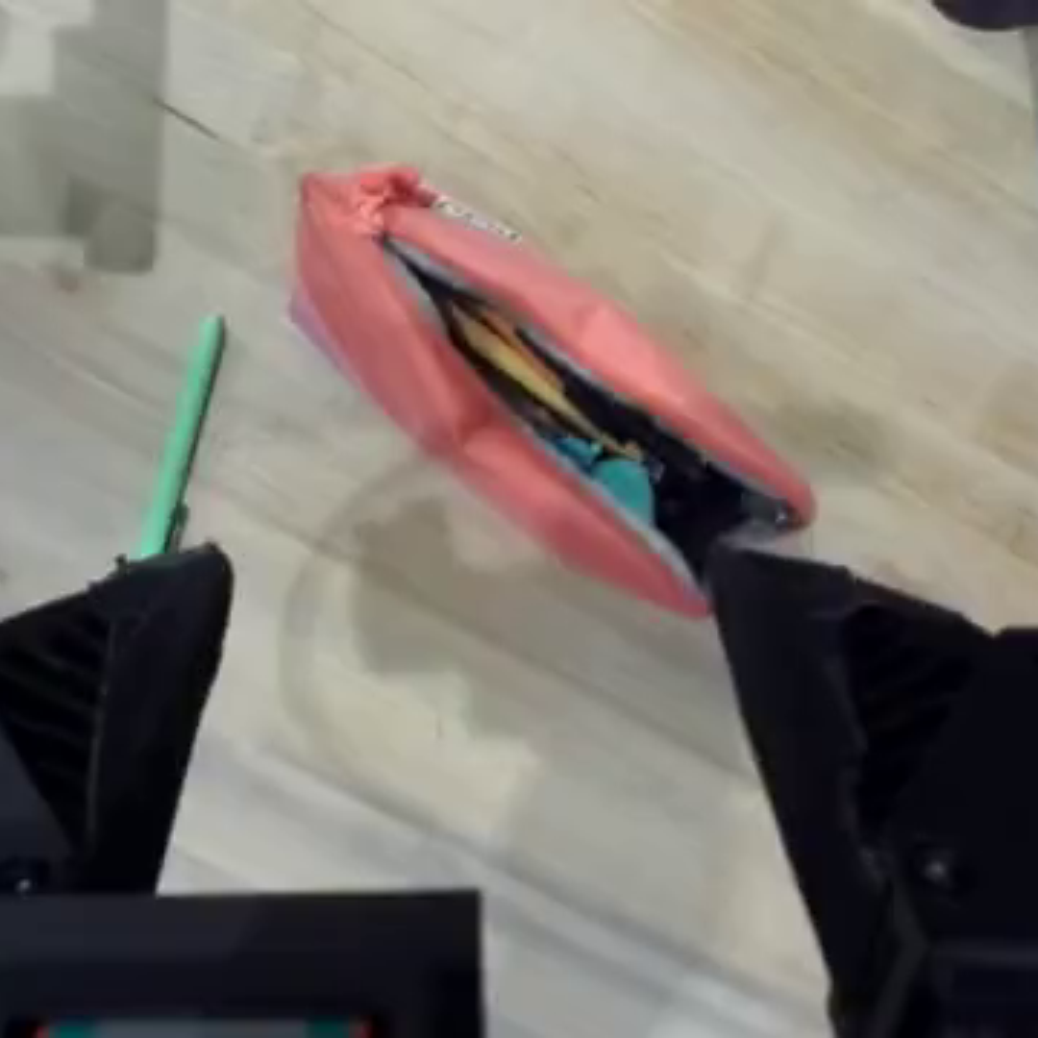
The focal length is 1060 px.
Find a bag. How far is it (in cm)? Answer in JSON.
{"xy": [506, 364], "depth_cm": 42.4}
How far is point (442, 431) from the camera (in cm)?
37.9
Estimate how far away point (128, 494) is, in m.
0.457
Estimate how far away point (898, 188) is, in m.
0.459
